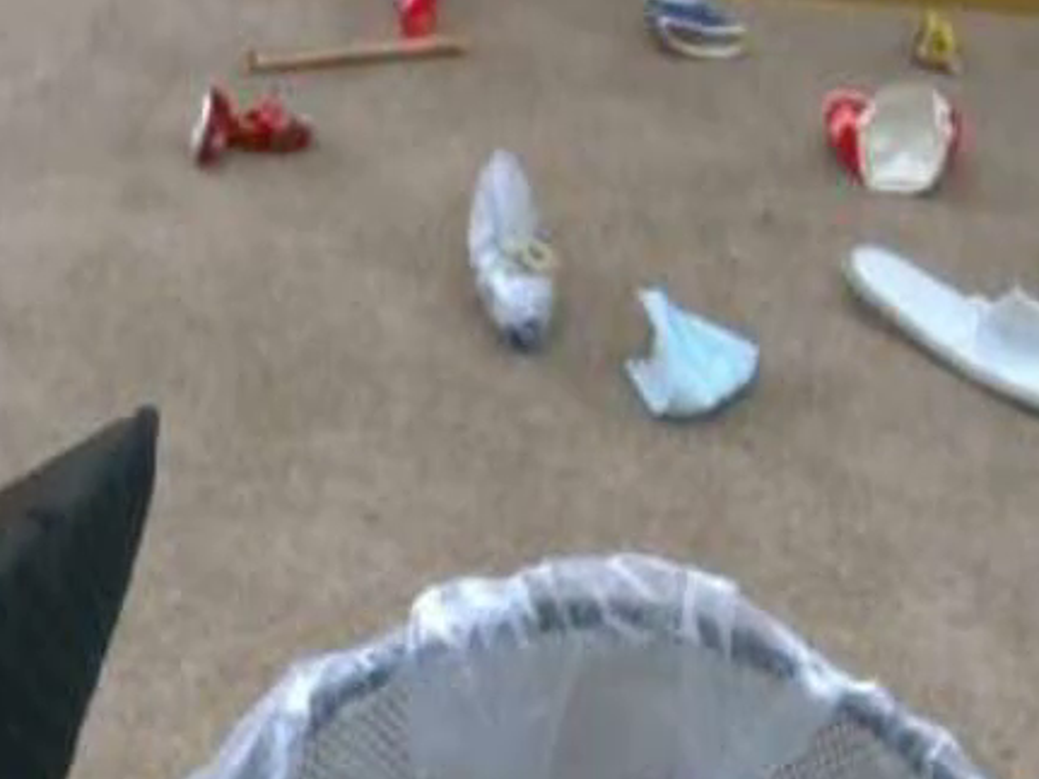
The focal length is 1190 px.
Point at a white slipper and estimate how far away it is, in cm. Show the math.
Location: (1006, 346)
Edges: (974, 379), (1021, 292)
Apparent size = √((1021 - 974)² + (379 - 292)²) = 99 px
True size ≈ 7.6 cm
Distance = focal length · true size / apparent size = 1190 · 7.6 / 99 = 91.4 cm
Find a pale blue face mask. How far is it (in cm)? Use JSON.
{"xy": [700, 362], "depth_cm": 90.0}
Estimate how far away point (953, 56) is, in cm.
140.2
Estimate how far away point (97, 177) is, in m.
1.09
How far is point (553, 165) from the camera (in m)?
1.17
